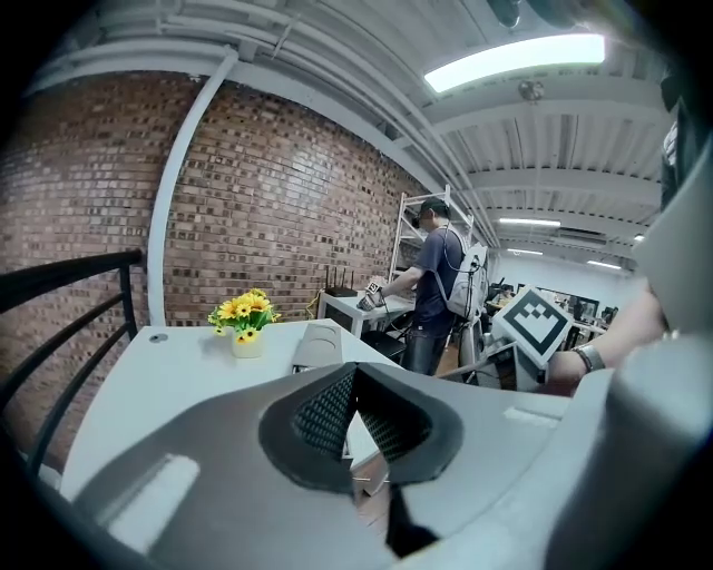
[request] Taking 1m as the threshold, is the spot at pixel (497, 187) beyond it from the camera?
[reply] yes
